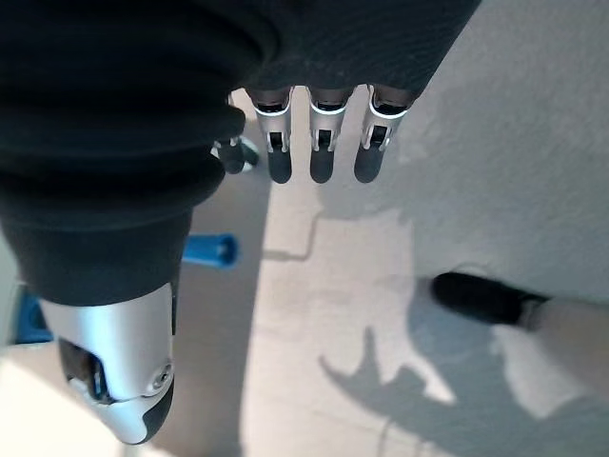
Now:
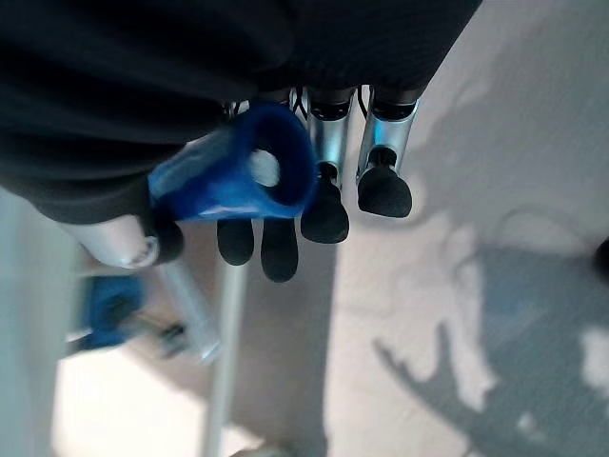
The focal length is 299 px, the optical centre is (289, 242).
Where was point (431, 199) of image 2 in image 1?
[331, 236]
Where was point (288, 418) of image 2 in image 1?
[208, 435]
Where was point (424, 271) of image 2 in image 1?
[326, 294]
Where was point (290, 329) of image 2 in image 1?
[215, 348]
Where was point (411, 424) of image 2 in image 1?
[313, 427]
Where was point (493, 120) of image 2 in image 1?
[375, 179]
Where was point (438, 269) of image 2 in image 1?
[335, 293]
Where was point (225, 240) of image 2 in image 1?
on the gripper
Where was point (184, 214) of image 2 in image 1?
on the gripper
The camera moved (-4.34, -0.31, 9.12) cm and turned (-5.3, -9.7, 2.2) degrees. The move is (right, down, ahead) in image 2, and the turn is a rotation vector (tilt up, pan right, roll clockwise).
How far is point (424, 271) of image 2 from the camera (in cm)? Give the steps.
Same point in image 1: (326, 294)
Lens distortion: small
With the camera's turn undone = (326, 294) rotated by (5.3, 9.7, -2.2) degrees = (380, 265)
Shift in x = 380 - 424 = -44 px
Pixels from centre = 380 - 289 = 91 px
Depth = (focal length · move right - pixels from centre · move ahead) / shift = (299 · (-4.34) - 91 · 9.12) / (-44) = (-1297.66 - 829.92) / (-44) = -2127.58 / (-44) = 48.4 cm
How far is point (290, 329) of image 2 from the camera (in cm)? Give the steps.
Same point in image 1: (215, 348)
Lens distortion: small
With the camera's turn undone = (215, 348) rotated by (5.3, 9.7, -2.2) degrees = (272, 317)
Shift in x = 272 - 290 = -18 px
Pixels from centre = 272 - 289 = -17 px
Depth = (focal length · move right - pixels from centre · move ahead) / shift = (299 · (-4.34) - (-17) · 9.12) / (-18) = (-1297.66 - (-155.04)) / (-18) = -1142.62 / (-18) = 63.5 cm
